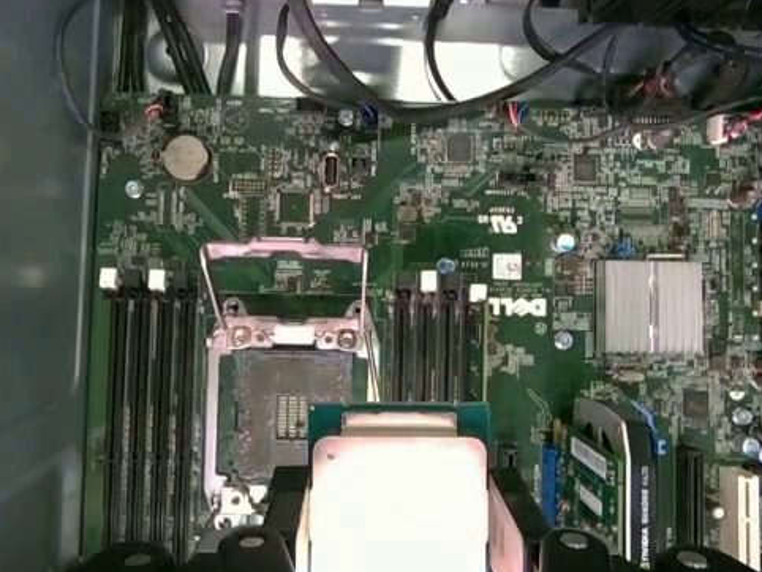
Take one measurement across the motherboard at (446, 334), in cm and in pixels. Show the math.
Actual size ≈ 30.1 cm
Edges: (92, 320), (759, 347)
Size in pixels = √((759 - 92)² + (347 - 320)²) = 668 px
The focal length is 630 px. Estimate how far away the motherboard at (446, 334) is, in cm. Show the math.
Depth = focal length · actual size / size in pixels = 630 · 30.1 / 668 = 28.4 cm
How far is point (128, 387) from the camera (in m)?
0.275
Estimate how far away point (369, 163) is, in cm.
28.5
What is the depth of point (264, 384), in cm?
27.6
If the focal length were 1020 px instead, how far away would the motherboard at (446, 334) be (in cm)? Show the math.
Depth = focal length · actual size / size in pixels = 1020 · 30.1 / 668 = 46.0 cm
